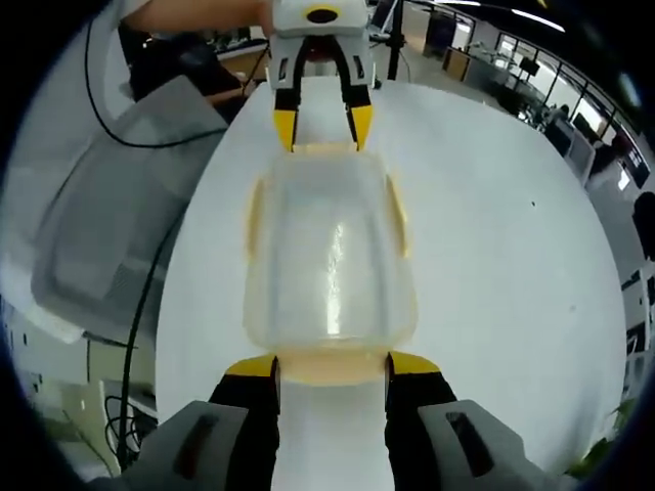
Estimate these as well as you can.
Input: Depth of the spot at pixel column 408, row 314 from the viewer in centimeters? Digits only.
Output: 19.4
Input: camera to the spot at pixel column 455, row 267 distance pls
Measure in centimeters. Digits only.
Output: 21.6
Input: Checking: how far is the spot at pixel column 234, row 255 from my camera right now in centimeters? Digits only.
Output: 22.3
